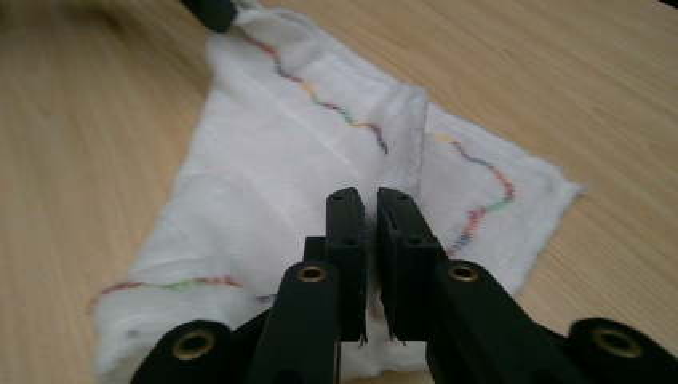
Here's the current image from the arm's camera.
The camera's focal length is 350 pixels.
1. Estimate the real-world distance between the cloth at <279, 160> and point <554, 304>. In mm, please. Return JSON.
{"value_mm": 145}
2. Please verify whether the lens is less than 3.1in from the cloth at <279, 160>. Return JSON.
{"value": false}
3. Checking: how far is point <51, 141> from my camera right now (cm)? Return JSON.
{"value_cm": 19.4}
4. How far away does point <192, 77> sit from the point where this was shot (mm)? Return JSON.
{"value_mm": 230}
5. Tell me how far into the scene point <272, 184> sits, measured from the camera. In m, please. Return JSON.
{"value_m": 0.169}
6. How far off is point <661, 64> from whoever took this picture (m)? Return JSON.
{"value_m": 0.261}
